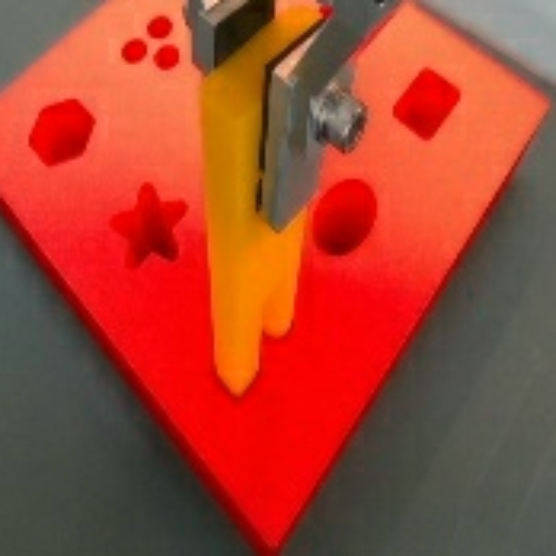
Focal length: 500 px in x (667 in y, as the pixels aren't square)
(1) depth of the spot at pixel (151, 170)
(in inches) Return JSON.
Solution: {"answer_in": 9.9}
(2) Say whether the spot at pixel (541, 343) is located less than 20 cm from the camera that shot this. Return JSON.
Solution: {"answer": false}
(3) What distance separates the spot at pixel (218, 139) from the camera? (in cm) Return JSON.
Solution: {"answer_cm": 12.4}
